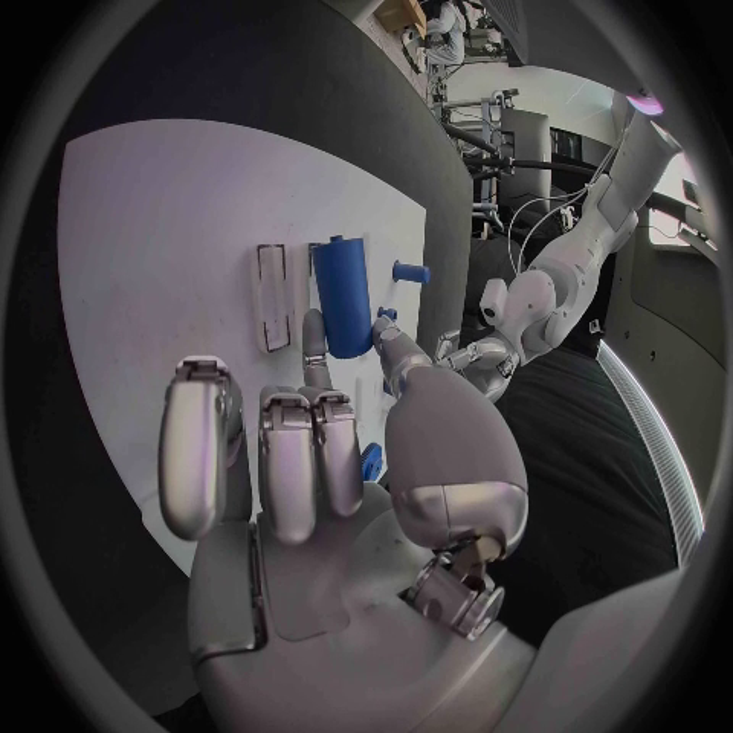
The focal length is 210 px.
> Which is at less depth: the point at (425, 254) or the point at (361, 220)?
point at (361, 220)
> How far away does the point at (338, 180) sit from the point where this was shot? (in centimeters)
14.7
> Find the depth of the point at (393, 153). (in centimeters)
19.6
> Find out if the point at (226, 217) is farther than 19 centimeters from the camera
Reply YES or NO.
NO.
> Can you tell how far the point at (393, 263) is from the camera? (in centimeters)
23.3
